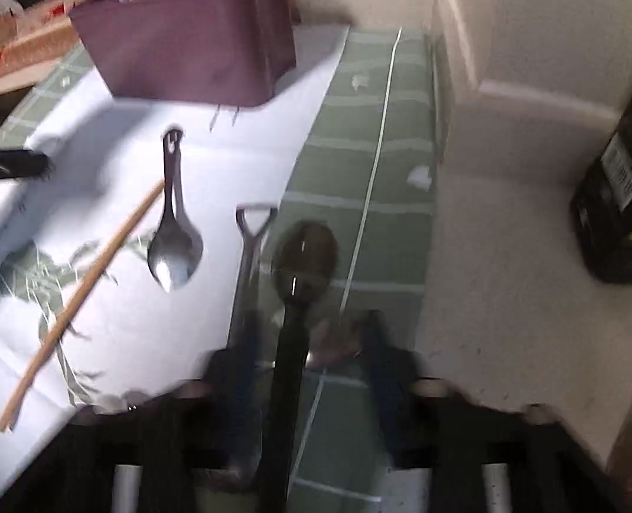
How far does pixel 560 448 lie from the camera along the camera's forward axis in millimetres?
57

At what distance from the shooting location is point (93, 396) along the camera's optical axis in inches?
6.07

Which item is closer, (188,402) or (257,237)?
(188,402)

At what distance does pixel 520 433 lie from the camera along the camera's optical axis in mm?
64

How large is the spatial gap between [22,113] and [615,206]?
53.5 centimetres

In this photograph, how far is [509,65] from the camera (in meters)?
0.15

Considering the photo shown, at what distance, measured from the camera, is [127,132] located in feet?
0.85

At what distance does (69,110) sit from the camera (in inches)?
11.51

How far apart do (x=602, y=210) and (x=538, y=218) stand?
0.144 ft

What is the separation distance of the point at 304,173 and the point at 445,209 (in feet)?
0.28

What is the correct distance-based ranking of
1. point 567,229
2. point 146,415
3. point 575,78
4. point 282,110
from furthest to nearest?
1. point 282,110
2. point 567,229
3. point 575,78
4. point 146,415

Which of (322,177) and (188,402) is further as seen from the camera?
(322,177)

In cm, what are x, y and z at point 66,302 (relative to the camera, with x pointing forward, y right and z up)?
(18.4, -15.3, -3.2)

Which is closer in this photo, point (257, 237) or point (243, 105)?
point (257, 237)

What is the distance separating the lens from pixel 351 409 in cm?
14.1

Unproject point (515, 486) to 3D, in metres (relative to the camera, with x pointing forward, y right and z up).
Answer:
(0.056, 0.041, -0.049)

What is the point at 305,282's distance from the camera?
0.18m

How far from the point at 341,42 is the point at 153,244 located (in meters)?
0.24

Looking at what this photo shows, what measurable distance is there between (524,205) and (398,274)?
9.7 centimetres

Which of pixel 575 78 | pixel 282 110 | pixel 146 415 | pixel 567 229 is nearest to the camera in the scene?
pixel 146 415

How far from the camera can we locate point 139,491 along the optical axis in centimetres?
4.8

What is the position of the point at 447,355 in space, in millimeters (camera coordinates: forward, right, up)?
(155, 60, -46)

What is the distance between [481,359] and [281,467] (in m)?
0.10
